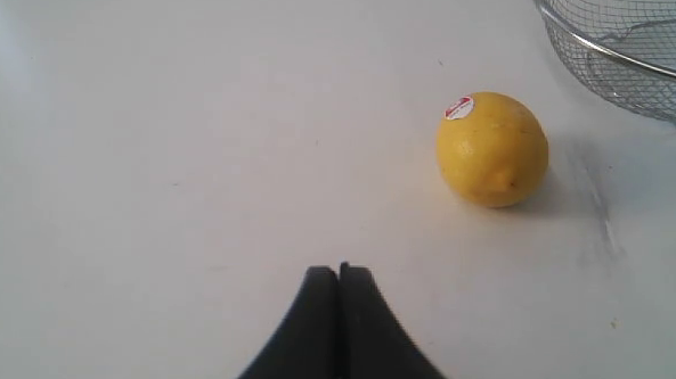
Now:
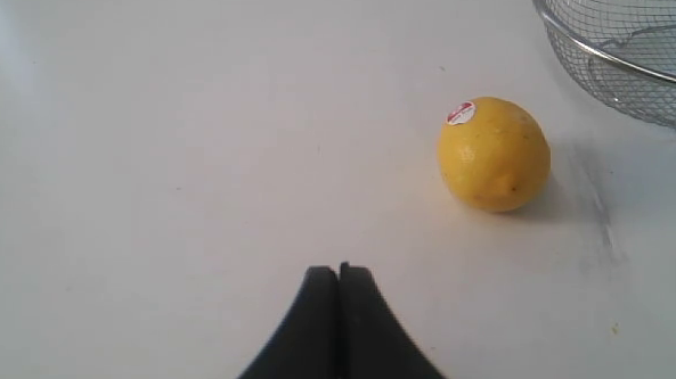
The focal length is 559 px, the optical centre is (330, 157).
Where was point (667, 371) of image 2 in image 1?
[666, 366]
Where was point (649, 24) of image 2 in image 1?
[647, 19]
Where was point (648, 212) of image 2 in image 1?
[646, 207]
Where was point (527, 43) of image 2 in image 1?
[525, 38]
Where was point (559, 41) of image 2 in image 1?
[557, 36]
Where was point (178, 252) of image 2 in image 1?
[175, 248]
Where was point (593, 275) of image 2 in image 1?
[592, 270]
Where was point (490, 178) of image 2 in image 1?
[489, 173]
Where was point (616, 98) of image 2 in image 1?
[614, 92]
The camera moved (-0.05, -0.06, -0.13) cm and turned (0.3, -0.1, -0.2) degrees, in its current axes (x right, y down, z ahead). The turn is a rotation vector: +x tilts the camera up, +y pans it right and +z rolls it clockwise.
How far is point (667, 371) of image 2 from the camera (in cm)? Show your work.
Match in image 1: (666, 366)
Lens distortion: small
Corrected for the turn = (666, 366) rotated by (-0.3, 0.1, 0.2) degrees = (667, 371)
Shift in x = 667 - 667 = 0 px, too small to triangulate
Depth by eye ≈ 23.2 cm
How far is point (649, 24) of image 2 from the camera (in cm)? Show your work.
Match in image 1: (647, 19)
Lens distortion: small
Corrected for the turn = (647, 19) rotated by (-0.3, 0.1, 0.2) degrees = (648, 23)
Shift in x = 648 - 649 = -1 px, too small to triangulate
Depth by eye ≈ 42.7 cm
